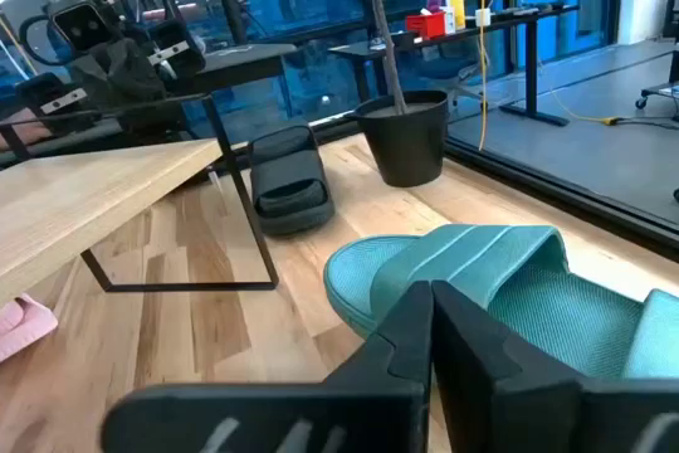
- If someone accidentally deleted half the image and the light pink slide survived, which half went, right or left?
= right
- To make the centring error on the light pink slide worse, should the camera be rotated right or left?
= right
